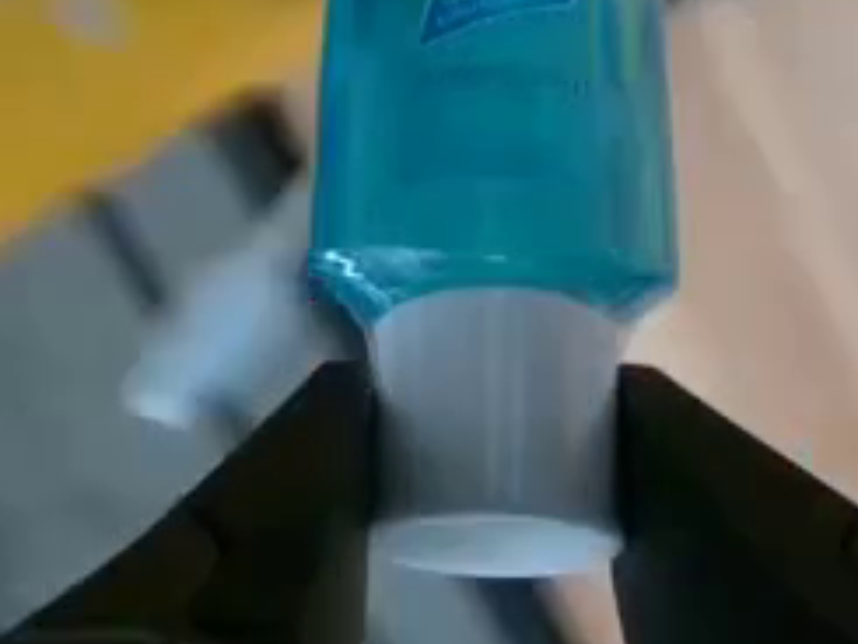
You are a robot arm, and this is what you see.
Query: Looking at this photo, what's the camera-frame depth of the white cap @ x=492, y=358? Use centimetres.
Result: Close to 9.4 centimetres.
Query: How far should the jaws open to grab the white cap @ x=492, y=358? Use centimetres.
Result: Around 1.9 centimetres, I'd say.
